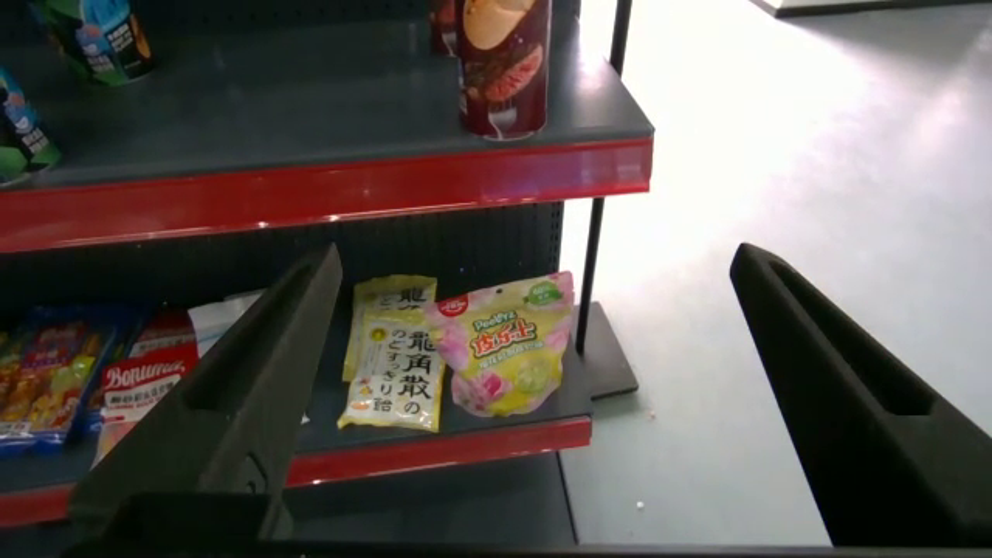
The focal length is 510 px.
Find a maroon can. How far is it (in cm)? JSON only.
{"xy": [504, 25], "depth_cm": 31.3}
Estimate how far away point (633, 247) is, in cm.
159.2
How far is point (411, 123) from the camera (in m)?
0.388
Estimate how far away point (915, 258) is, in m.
1.593
